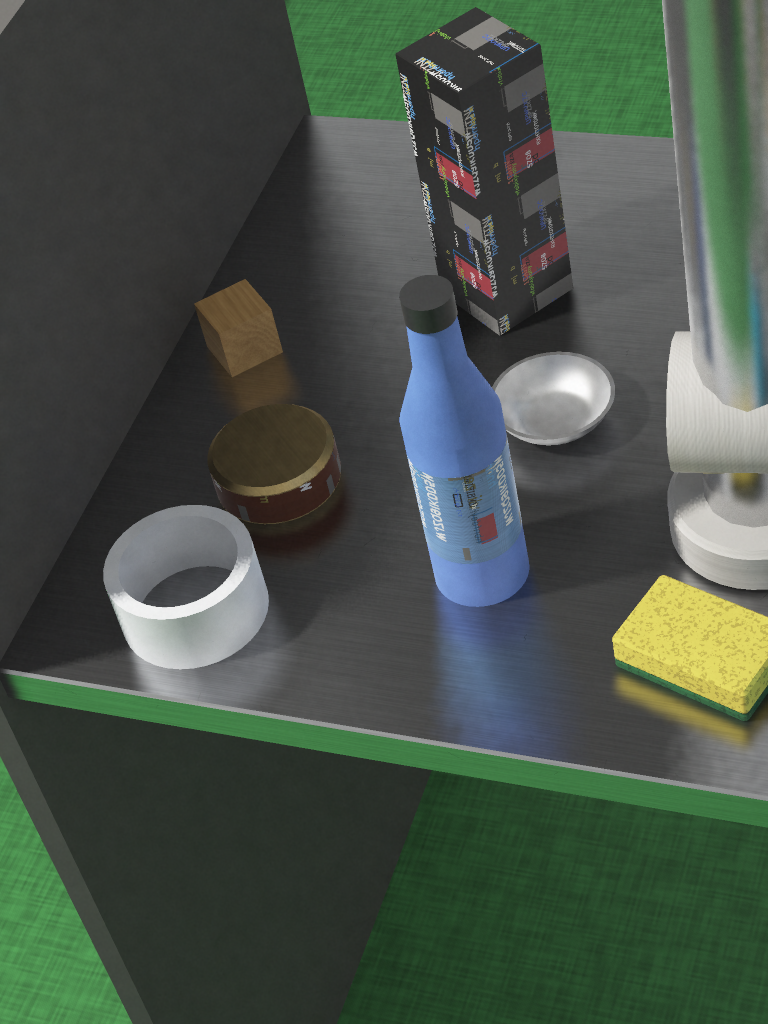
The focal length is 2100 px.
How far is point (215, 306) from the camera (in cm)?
147.9
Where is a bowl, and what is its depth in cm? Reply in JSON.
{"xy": [554, 397], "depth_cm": 141.2}
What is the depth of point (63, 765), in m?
1.44
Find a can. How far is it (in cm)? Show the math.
Location: (274, 463)
Edges: (213, 481), (336, 446)
Size in pixels = √((336 - 213)² + (481 - 446)²) = 128 px
Real size ≈ 8.3 cm
Depth = focal length × real size / size in pixels = 2100 × 8.3 / 128 = 136.2 cm
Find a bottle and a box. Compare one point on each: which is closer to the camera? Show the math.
Bottle: at (459, 456), depth ≈ 120.7 cm
Box: at (487, 167), depth ≈ 137.3 cm
Comparison: 120.7 < 137.3
Closer to the camera: bottle
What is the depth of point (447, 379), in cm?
118.3
